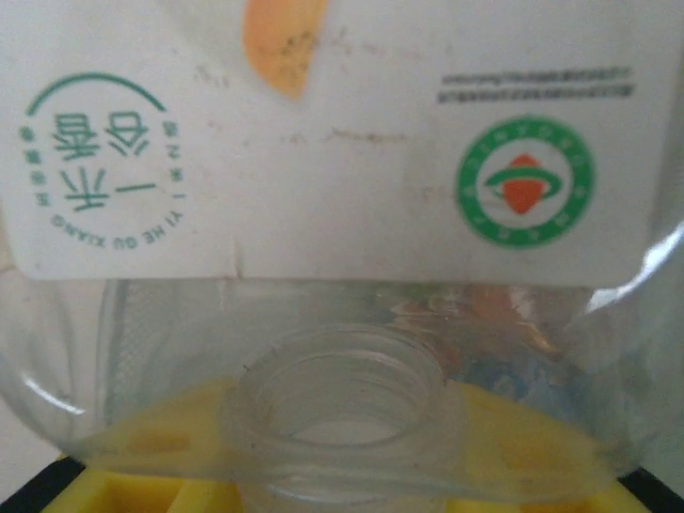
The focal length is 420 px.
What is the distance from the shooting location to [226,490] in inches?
2.29
